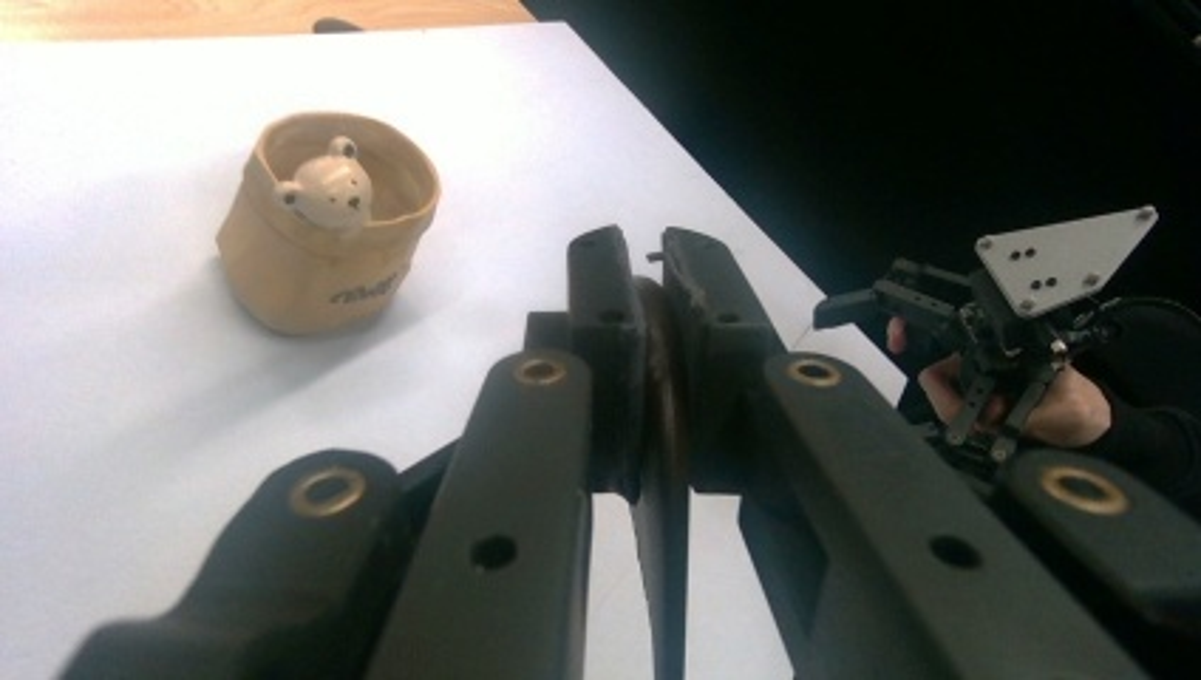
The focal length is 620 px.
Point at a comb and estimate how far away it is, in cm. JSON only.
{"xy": [658, 437], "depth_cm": 9.3}
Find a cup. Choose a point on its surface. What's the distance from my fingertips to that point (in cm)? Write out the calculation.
Where the fingertips would meet: at (627, 313), depth ≈ 10.8 cm
Cup: at (329, 236), depth ≈ 24.2 cm
Ahead = object depth - fingertip depth = 24.2 - 10.8 = 13.4 cm
Right of the fingertips ≈ -11.2 cm
Down from the fingertips ≈ -3.6 cm
Total distance = √(ahead² + right² + down²) = √(13.4² + (-11.2)² + (-3.6)²) = 17.8 cm
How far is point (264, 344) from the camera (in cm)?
28.2
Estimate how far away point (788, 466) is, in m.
0.072
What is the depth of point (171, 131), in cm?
31.6
